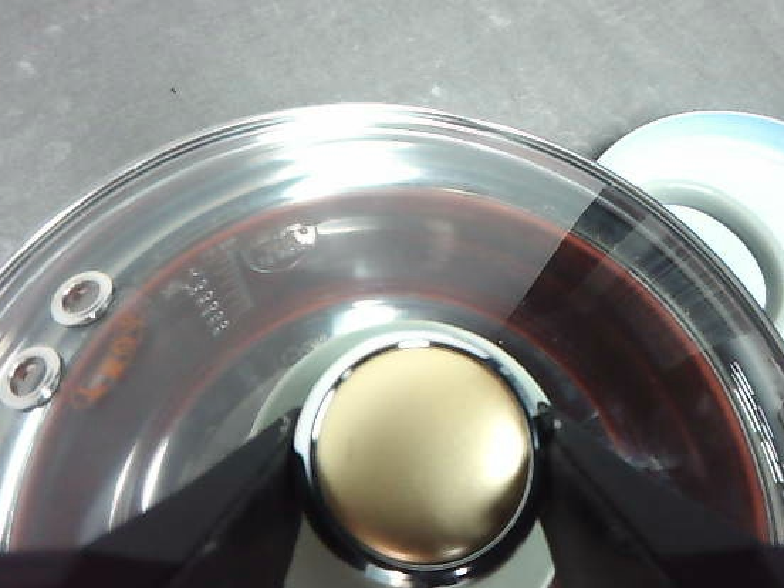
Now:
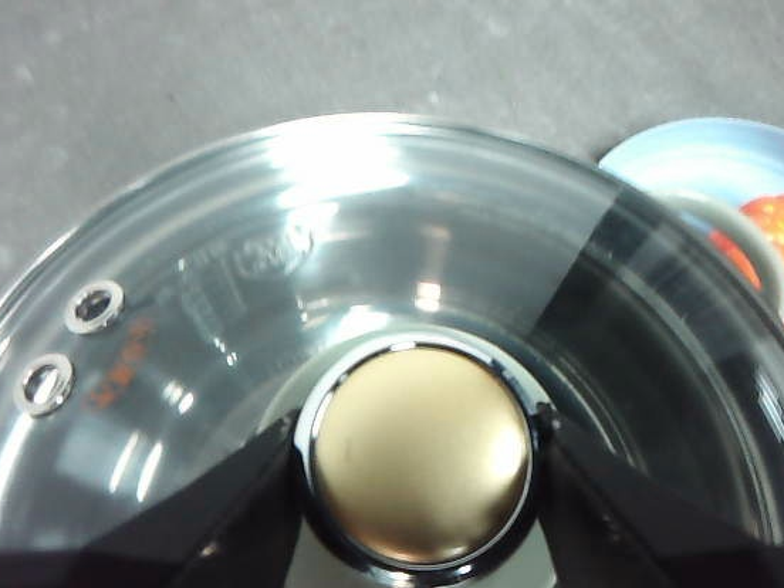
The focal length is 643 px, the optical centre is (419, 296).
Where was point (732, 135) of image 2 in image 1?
[733, 128]
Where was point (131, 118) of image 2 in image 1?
[132, 110]
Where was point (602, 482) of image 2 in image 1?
on the gripper
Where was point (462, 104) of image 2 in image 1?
[463, 96]
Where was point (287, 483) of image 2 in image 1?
on the gripper
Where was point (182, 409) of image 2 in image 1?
moved
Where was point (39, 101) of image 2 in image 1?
[40, 93]
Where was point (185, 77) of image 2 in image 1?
[186, 69]
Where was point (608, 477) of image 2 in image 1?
on the gripper
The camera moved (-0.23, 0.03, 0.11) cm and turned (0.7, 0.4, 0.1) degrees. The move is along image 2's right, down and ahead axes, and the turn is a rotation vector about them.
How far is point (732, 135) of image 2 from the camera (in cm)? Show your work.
Match in image 1: (733, 128)
Lens distortion: small
Corrected for the turn = (733, 128) rotated by (-0.7, -0.4, -0.1) degrees = (726, 136)
Shift in x = 726 - 732 = -6 px, too small to triangulate
Depth ~ 39.3 cm
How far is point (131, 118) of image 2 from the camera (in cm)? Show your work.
Match in image 1: (132, 110)
Lens distortion: small
Corrected for the turn = (132, 110) rotated by (-0.7, -0.4, -0.1) degrees = (127, 118)
Shift in x = 127 - 131 = -4 px, too small to triangulate
Depth ~ 38.3 cm
